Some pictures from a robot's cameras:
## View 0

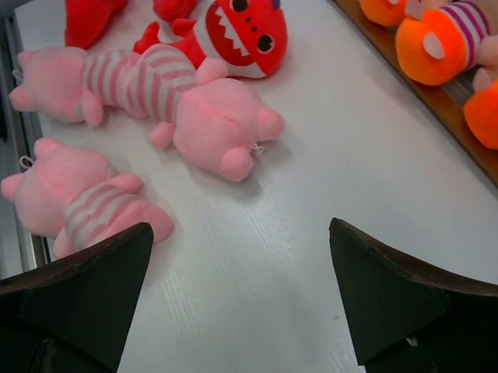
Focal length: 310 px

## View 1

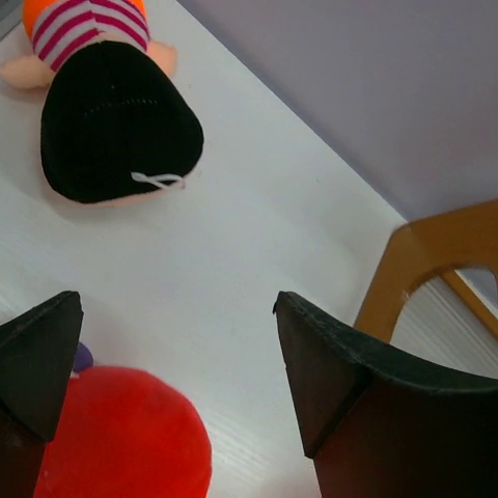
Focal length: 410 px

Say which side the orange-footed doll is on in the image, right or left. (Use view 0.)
right
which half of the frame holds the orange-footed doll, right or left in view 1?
left
